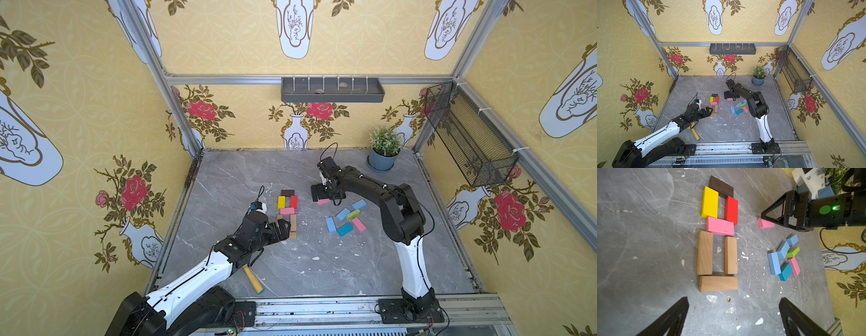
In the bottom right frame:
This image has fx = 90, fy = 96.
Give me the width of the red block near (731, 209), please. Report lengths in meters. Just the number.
0.032
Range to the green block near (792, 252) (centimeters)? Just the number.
31.1
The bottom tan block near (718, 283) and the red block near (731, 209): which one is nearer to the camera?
bottom tan block
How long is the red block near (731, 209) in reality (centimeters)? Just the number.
5.9
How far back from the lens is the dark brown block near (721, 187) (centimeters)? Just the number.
21.8
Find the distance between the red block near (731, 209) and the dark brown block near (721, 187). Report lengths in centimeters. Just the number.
5.3
